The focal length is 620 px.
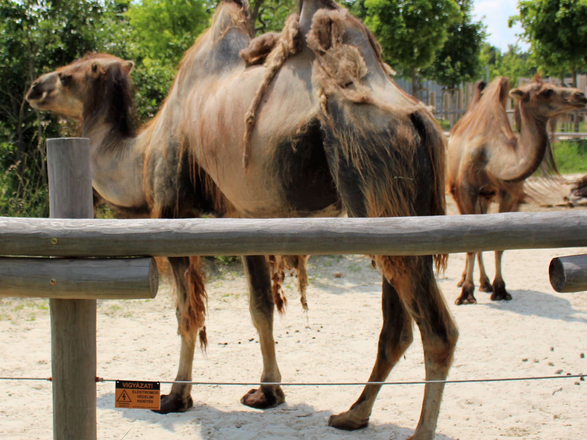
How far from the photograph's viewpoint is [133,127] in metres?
4.66

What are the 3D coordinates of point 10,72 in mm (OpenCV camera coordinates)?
(-3286, -1707, 7223)

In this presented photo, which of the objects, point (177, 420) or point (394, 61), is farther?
point (394, 61)

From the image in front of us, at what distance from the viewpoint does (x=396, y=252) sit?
239cm

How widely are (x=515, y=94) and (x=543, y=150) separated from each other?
69cm

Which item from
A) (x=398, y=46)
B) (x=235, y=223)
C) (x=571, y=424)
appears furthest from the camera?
(x=398, y=46)

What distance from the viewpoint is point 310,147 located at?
124 inches

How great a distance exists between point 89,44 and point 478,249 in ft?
21.1

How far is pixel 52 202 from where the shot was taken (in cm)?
251

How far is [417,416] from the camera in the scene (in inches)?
147

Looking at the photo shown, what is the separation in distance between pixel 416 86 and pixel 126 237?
59.6 feet

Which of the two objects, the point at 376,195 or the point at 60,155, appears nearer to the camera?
the point at 60,155

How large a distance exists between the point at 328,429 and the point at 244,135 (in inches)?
68.7

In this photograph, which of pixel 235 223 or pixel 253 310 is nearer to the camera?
pixel 235 223

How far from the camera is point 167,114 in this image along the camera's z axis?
401cm

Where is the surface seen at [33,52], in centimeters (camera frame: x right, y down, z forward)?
(-301, -195, 721)

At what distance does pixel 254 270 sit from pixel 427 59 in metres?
13.3

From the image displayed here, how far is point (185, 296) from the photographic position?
3.90 metres

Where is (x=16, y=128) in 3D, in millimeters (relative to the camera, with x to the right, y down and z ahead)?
(-3288, -1090, 7410)

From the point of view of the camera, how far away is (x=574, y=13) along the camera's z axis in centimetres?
1673

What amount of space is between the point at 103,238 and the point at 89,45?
5.86 m

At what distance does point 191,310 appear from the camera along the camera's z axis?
3.85m

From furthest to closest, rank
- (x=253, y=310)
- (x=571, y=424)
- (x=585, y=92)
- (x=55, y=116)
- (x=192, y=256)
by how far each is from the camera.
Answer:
1. (x=585, y=92)
2. (x=55, y=116)
3. (x=253, y=310)
4. (x=571, y=424)
5. (x=192, y=256)
